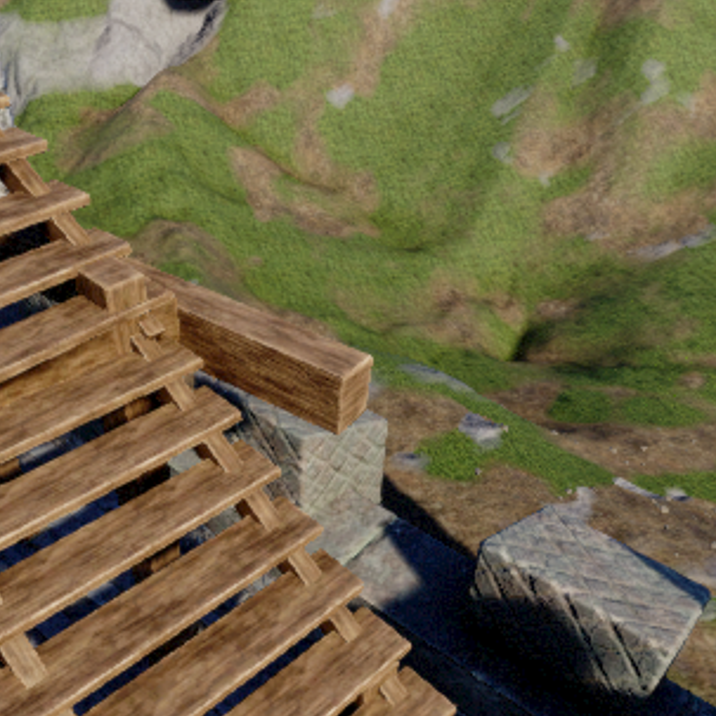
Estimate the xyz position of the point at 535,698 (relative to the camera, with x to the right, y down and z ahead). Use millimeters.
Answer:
(1273, 2471, 5311)

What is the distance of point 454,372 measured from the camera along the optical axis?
39.4 metres

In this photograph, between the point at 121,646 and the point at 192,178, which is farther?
the point at 192,178

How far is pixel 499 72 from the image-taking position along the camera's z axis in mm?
57285

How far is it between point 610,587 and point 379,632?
2.08 m

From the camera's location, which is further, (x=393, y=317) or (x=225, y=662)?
(x=393, y=317)

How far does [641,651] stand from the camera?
4719 mm

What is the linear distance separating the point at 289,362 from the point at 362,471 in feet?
10.6

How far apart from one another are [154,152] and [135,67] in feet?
39.0

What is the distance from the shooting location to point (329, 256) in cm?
4528

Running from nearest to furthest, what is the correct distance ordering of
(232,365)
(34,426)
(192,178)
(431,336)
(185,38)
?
(34,426) < (232,365) < (431,336) < (192,178) < (185,38)

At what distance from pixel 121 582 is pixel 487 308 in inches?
1574

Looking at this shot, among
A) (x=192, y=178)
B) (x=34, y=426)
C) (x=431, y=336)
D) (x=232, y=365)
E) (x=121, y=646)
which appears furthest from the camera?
(x=192, y=178)

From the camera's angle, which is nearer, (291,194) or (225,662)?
(225,662)

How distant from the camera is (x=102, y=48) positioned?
53360mm

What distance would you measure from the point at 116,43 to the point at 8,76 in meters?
7.67

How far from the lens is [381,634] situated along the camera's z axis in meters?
3.83

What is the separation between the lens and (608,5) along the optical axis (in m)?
58.7

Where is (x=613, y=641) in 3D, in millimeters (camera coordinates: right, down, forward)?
(1634, 1845, 4835)

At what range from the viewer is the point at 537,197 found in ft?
168

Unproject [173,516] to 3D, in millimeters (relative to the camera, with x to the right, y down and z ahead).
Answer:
(-940, 809, 3693)

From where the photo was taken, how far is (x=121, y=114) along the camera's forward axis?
48.6 m

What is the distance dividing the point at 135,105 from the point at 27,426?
1938 inches
